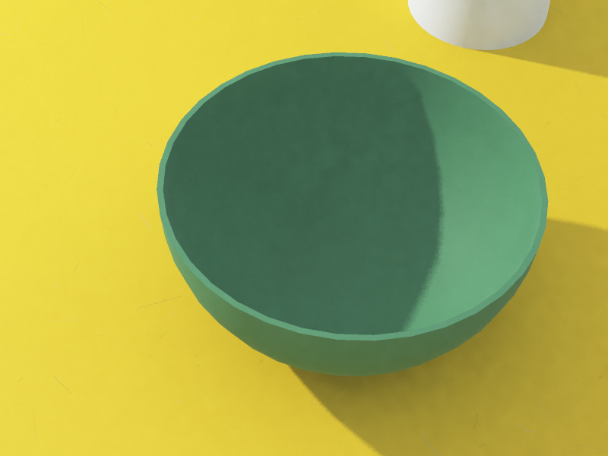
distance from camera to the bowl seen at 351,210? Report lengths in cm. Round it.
72cm.
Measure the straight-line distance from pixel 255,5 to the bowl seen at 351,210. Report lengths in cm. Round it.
18cm.
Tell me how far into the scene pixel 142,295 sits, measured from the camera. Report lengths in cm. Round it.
68cm.
